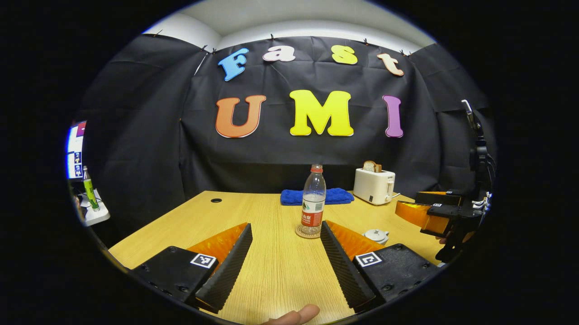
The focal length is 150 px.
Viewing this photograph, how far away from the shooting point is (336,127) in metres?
0.695

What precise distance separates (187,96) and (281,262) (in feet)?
3.411

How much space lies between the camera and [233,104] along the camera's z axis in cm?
70.4

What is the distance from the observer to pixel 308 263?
232 millimetres

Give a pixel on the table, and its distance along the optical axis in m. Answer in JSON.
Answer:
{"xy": [271, 271], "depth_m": 0.204}

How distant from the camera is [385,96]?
62.0cm

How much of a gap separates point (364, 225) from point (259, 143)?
2.026 ft

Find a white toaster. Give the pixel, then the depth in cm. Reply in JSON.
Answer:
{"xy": [373, 185], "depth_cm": 53.5}

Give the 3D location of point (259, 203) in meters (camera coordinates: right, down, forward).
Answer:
(-0.127, 0.191, 0.581)

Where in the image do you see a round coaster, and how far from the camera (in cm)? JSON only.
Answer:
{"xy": [306, 236], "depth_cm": 33.8}

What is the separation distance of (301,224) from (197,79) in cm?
110.1

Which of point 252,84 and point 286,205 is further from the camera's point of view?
point 252,84

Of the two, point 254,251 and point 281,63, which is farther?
point 281,63

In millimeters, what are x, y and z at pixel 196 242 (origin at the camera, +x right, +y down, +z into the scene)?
(-233, 226, 253)

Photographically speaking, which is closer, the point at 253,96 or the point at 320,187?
the point at 320,187

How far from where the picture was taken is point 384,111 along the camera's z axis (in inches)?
25.23

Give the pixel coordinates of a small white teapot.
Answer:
(376,235)

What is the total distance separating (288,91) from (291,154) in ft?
1.319

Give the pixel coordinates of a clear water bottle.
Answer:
[313,201]

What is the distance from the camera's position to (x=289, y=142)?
2.315 feet

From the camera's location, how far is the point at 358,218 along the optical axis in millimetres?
429

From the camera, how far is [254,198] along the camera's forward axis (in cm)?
63.9
